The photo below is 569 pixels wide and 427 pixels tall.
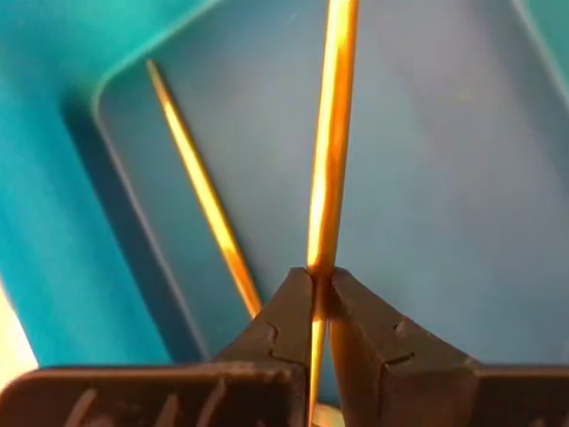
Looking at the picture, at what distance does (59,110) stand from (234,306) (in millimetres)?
112

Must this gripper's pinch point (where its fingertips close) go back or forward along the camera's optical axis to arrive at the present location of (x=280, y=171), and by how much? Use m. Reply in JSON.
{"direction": "forward", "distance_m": 0.047}

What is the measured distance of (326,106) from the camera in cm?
9.4

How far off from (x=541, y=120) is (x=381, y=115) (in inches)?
2.10

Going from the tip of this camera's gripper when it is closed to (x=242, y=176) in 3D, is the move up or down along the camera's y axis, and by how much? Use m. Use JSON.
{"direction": "up", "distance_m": 0.036}

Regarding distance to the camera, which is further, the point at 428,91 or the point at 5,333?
the point at 5,333

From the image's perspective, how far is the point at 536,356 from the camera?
136mm

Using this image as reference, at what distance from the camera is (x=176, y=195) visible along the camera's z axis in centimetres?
16.9

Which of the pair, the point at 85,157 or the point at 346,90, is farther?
the point at 85,157

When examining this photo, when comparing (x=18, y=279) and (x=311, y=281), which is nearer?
(x=311, y=281)

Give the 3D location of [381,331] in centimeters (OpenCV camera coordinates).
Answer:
(1.7, 2.1, 6.8)

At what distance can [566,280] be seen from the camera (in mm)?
131

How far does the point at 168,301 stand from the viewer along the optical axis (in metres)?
0.169

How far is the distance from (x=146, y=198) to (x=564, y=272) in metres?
0.167

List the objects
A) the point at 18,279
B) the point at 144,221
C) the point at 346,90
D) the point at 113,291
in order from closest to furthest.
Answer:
1. the point at 346,90
2. the point at 18,279
3. the point at 113,291
4. the point at 144,221

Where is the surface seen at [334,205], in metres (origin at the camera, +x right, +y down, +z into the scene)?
(0.013, -0.002, 0.097)

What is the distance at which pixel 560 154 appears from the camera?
0.424 feet

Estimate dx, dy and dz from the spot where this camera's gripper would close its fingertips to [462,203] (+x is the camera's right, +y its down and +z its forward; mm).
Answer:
(54, -24, 29)

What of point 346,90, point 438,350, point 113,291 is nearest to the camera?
point 438,350

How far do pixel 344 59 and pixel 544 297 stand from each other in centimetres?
11.0

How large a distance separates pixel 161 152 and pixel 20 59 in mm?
60

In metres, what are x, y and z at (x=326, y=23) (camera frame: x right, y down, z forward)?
(0.016, -0.072, 0.146)

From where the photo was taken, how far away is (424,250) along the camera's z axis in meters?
0.143

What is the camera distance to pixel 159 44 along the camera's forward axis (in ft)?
0.543

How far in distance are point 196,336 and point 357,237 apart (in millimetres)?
84

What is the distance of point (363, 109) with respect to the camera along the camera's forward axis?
5.74 inches

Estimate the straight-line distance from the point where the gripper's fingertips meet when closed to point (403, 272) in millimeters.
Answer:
51
